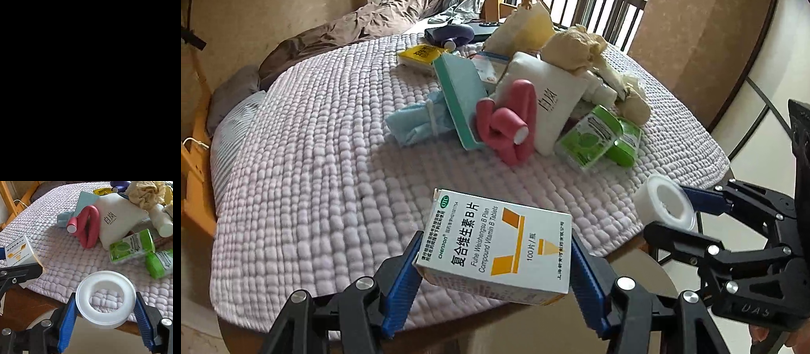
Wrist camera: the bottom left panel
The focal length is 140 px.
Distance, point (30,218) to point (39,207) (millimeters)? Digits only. 69
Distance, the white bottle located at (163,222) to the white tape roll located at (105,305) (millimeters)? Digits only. 141
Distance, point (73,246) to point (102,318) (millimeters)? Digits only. 172
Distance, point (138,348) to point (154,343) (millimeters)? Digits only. 96
